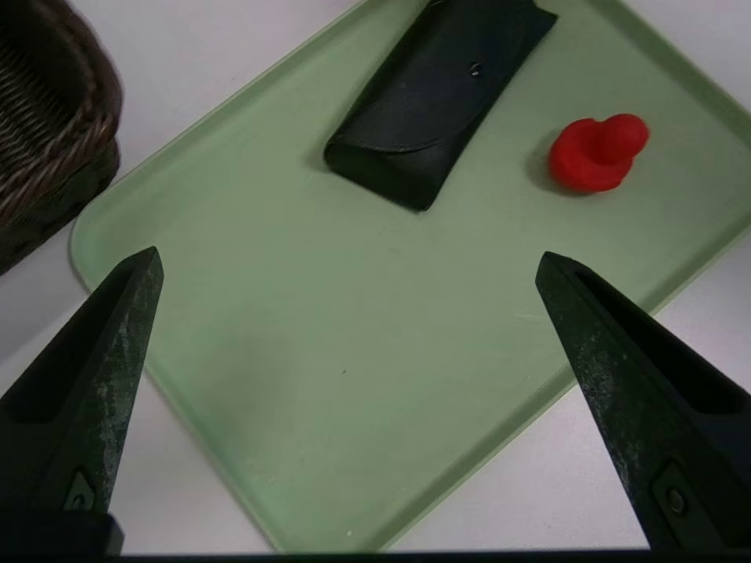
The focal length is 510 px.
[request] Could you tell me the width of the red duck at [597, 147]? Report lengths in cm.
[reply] 4.4 cm
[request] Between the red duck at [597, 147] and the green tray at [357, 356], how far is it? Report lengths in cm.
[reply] 18.5 cm
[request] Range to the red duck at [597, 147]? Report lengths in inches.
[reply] 11.4 in
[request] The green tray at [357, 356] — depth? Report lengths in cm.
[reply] 30.0 cm
